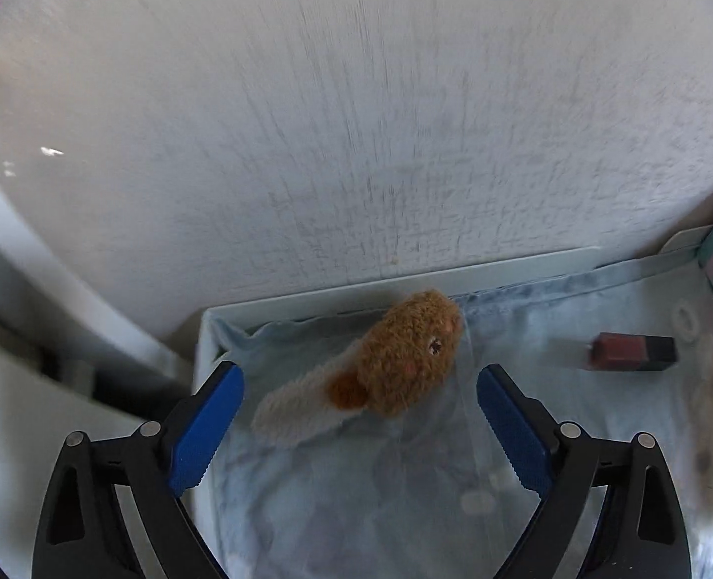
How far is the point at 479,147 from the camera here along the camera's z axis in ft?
0.461

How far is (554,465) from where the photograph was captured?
0.182 feet

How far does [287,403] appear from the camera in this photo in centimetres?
18.3

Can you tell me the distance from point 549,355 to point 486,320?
0.054m

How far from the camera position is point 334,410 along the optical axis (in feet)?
0.581

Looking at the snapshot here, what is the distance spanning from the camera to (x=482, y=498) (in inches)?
5.32

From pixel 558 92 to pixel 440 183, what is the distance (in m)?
0.089

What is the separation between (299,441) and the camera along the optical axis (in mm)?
168

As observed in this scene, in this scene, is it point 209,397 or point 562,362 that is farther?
point 562,362

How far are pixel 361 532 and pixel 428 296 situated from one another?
5.90 inches

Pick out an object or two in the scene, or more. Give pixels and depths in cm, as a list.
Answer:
- plush toy [401, 356]: 17.1 cm

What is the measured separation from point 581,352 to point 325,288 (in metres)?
0.198

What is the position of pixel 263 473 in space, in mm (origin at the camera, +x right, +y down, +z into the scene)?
(-58, 114, 158)

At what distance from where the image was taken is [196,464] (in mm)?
67

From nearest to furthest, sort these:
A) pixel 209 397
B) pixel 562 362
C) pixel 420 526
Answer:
pixel 209 397, pixel 420 526, pixel 562 362

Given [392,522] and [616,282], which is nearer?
[392,522]

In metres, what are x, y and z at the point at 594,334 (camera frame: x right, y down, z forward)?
(0.183, 0.033, 0.180)

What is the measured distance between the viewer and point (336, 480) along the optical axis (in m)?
0.153
